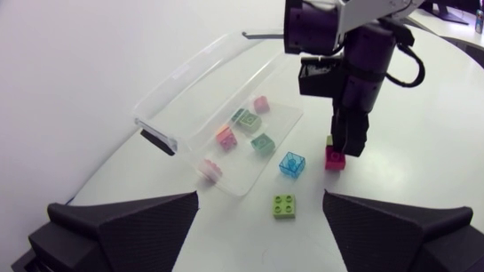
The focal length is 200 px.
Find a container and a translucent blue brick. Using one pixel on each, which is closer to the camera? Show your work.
Container: pixel (200, 112), depth ≈ 40.7 cm
Translucent blue brick: pixel (292, 164), depth ≈ 32.4 cm
Compare the depths: 32.4 < 40.7
Closer to the camera: translucent blue brick
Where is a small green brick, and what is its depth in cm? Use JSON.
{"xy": [284, 200], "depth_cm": 28.8}
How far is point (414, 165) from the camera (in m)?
0.271
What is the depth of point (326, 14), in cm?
15.5
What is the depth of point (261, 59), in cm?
64.3
